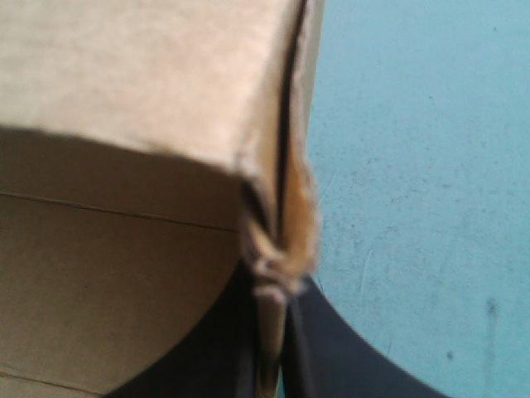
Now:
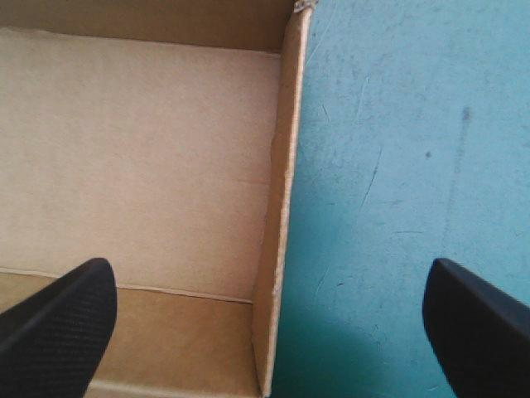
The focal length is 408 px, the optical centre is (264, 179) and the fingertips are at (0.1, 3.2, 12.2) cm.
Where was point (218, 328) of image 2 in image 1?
out of view
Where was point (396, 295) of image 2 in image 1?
out of view
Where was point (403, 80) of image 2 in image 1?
[413, 258]
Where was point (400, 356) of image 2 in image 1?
out of view
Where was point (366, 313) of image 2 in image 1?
out of view
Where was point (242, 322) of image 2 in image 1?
out of view
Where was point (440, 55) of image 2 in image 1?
[453, 234]
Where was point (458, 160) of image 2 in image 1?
[488, 366]
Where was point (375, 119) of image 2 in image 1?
[382, 302]
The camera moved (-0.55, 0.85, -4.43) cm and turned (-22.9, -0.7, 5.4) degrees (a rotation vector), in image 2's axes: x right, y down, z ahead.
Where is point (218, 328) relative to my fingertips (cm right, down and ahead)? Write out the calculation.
Same point in image 1: out of view, so can't triangulate
Depth by eye ≈ 24.4 cm
Right of the camera = (x - centre x) * depth / focal length = (218 - 264) * 24.4 / 408 = -2.8 cm
Down from the camera = (y - centre y) * depth / focal length = (328 - 179) * 24.4 / 408 = 8.9 cm
Offset = (right, down, depth) - fingertips = (-2.8, 8.9, 24.4) - (0.1, 3.2, 12.2) = (-2.9, 5.7, 12.2) cm
Between the fingers? no
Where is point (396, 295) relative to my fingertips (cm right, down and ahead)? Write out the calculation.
Same point in image 1: out of view, so can't triangulate
Depth by eye ≈ 28.3 cm
Right of the camera = (x - centre x) * depth / focal length = (396 - 264) * 28.3 / 408 = 9.2 cm
Down from the camera = (y - centre y) * depth / focal length = (295 - 179) * 28.3 / 408 = 8.0 cm
Offset = (right, down, depth) - fingertips = (9.2, 8.0, 28.3) - (0.1, 3.2, 12.2) = (9.1, 4.8, 16.1) cm
Between the fingers? no
